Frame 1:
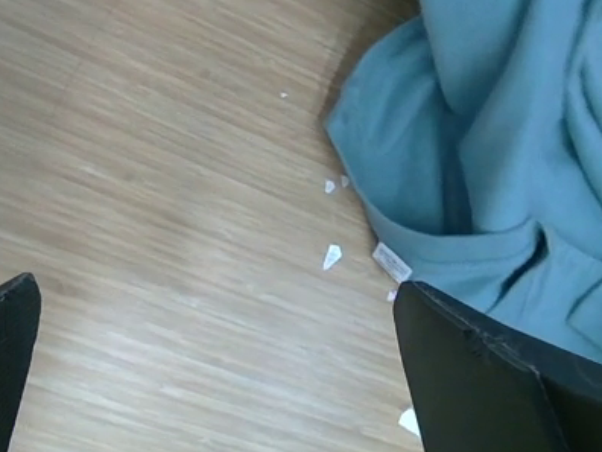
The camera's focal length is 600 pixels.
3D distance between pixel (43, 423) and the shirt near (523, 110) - 28.9 cm.
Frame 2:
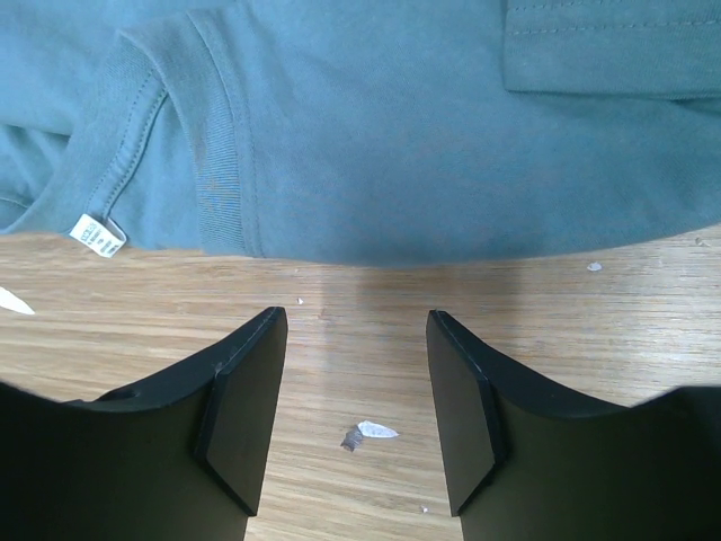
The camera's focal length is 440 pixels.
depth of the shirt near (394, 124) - 15.6 cm.
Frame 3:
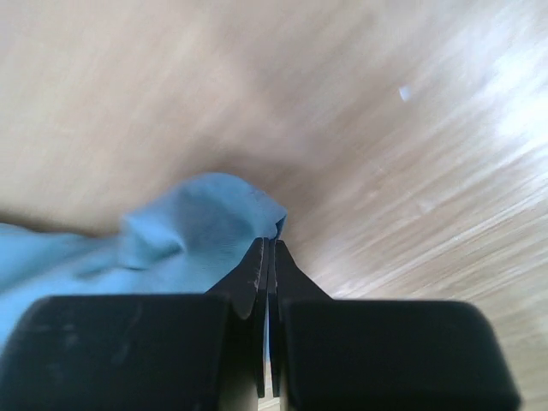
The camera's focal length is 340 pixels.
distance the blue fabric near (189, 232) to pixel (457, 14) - 16.5 cm.
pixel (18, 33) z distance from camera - 21.3 cm.
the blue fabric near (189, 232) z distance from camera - 19.3 cm.
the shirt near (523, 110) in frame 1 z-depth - 29.0 cm.
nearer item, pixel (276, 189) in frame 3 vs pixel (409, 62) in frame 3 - Pixel (409, 62) in frame 3.
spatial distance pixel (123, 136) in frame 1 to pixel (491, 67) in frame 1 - 18.9 cm.
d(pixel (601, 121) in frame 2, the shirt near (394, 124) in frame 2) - 6.5 cm.
